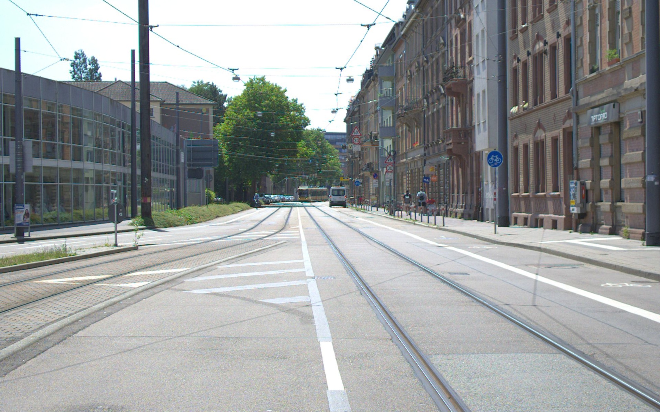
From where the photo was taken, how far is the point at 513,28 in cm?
4794

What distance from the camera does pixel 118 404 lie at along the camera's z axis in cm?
857

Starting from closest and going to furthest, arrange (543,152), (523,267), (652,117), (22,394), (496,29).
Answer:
1. (22,394)
2. (523,267)
3. (652,117)
4. (543,152)
5. (496,29)

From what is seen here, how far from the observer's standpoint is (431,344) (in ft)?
39.0

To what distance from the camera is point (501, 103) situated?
5241cm

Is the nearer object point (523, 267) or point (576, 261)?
point (523, 267)

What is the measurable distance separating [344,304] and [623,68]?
20102 millimetres

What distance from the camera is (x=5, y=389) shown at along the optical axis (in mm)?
9138

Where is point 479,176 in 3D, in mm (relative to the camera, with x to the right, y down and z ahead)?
(8105, -1349, 62867)

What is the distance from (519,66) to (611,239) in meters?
19.5

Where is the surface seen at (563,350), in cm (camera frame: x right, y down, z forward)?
(232, 146, 1161)

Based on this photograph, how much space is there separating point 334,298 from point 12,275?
26.5 ft

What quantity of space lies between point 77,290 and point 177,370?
9.11 m

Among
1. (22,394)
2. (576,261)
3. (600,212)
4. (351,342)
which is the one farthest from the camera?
(600,212)

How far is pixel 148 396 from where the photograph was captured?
8.77 metres

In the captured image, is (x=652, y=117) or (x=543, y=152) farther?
(x=543, y=152)

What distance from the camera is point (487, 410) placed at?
8371 mm

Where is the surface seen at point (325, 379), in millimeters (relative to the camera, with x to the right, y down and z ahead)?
(-23, 1466, 9760)

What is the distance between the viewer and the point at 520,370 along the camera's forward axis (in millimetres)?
10106

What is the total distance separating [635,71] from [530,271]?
1209 cm

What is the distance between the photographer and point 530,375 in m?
9.87

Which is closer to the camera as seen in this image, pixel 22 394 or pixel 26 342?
pixel 22 394

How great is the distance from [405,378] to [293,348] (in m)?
1.99
